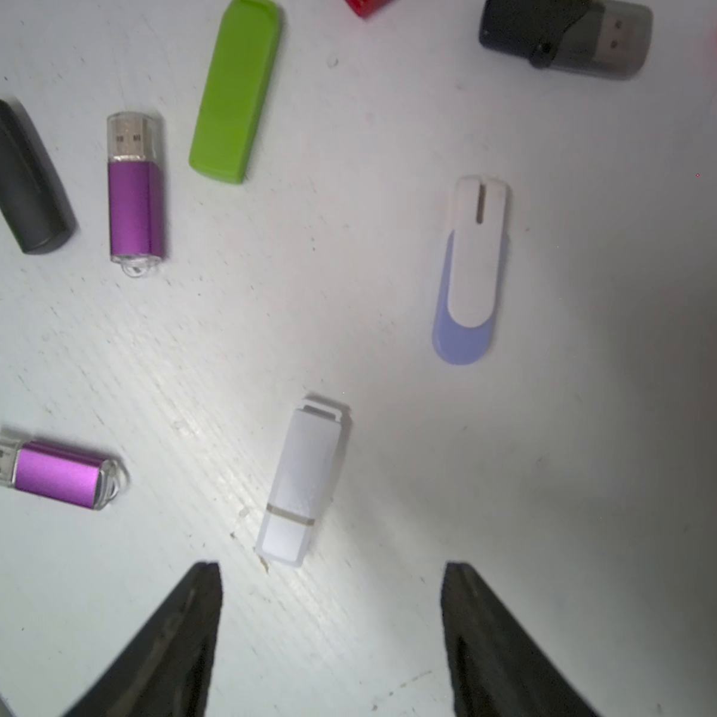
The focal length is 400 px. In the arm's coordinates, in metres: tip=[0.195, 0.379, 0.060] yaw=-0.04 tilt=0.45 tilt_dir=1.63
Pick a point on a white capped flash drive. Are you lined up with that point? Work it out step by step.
White capped flash drive: pixel (303, 480)
Going straight down, the gripper lands at: (329, 503)
Gap right in the picture ≈ -0.010 m
Gap up in the picture ≈ 0.008 m
Picture right, in the arm's axes = (cos(yaw), sin(yaw)) = (cos(-0.04), sin(-0.04)) = (0.999, -0.040)
Picture up, in the arm's axes = (-sin(yaw), cos(yaw)) = (0.040, 0.999)
Move = gap right * picture right + gap up * picture up = -0.010 * (0.999, -0.040) + 0.008 * (0.040, 0.999) = (-0.010, 0.008) m
Target = tip + move = (0.195, 0.379) + (-0.010, 0.008) = (0.185, 0.387) m
Distance to move = sqrt((-0.010)^2 + 0.008^2) = 0.013 m
Lined up (within 0.02 m)? 0.013 < 0.02, so yes
